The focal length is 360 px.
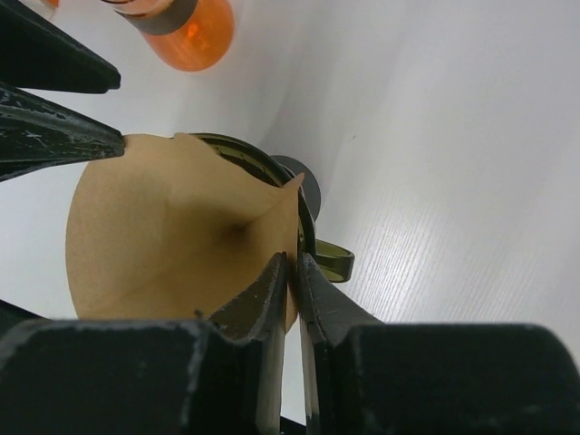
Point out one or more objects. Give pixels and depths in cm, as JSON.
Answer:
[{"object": "paper", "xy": [172, 236], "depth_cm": 18.2}]

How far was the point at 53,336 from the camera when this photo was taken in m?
0.034

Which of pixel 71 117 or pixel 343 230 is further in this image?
pixel 343 230

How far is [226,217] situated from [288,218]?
57mm

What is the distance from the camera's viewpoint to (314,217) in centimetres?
36.2

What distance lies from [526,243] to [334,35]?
0.277 m

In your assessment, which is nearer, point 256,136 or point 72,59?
point 72,59

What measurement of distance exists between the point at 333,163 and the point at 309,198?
0.143 feet

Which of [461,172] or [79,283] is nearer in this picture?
[79,283]

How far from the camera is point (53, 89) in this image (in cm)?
14.9

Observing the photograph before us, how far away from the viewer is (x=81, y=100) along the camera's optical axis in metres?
0.384

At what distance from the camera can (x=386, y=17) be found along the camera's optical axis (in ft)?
1.109

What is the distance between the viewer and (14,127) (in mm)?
112

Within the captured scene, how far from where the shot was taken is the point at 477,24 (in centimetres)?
32.9

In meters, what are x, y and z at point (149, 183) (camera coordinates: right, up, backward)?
(-0.066, 0.017, -0.161)

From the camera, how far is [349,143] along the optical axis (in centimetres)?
35.4

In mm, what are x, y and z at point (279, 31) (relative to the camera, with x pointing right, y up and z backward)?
(-15, 188, -351)

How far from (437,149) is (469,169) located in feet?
0.121
